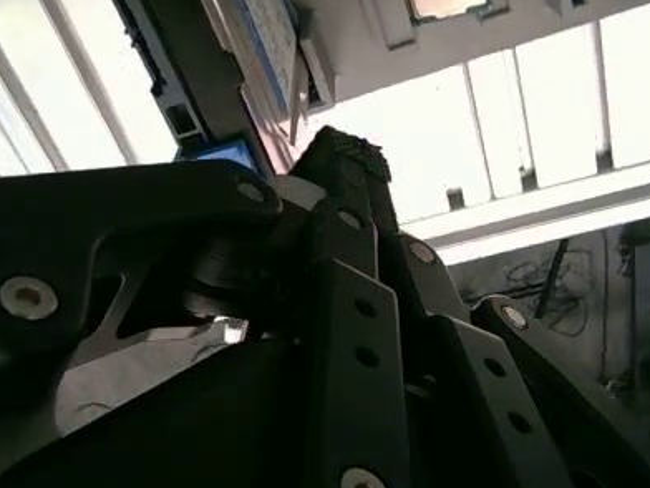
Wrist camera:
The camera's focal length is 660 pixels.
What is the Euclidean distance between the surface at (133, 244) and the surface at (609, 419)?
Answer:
It's about 0.076 metres.
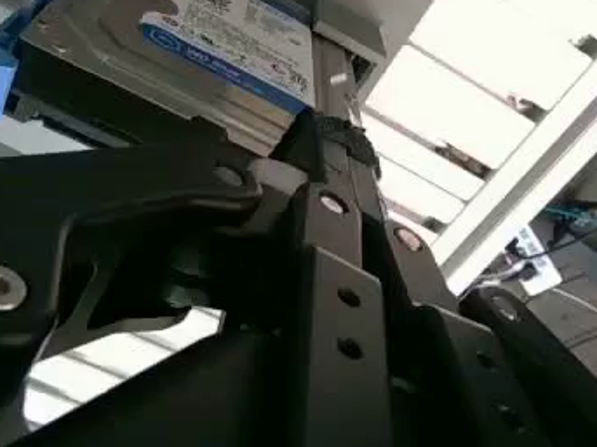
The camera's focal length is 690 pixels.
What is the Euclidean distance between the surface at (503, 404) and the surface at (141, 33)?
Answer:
It's about 0.146 metres.
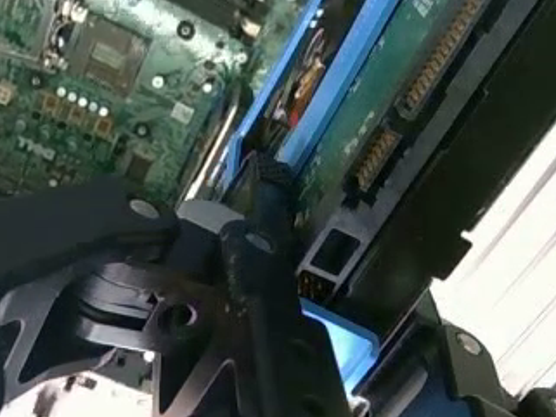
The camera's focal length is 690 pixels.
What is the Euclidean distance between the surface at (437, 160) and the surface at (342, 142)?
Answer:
It's about 0.021 metres.
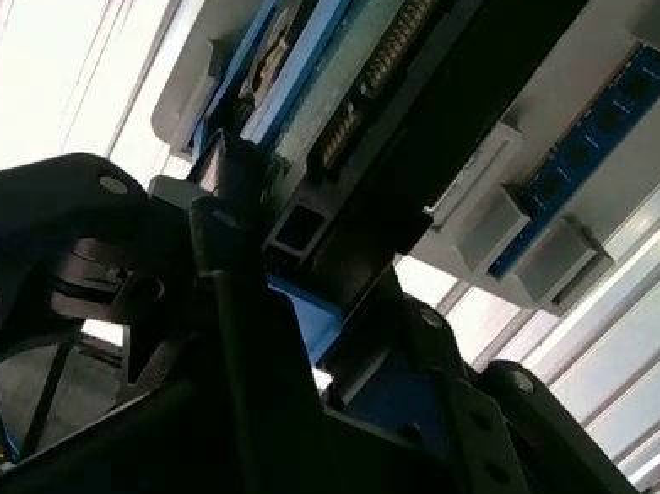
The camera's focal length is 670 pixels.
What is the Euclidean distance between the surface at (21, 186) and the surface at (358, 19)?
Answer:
It's about 0.066 metres.
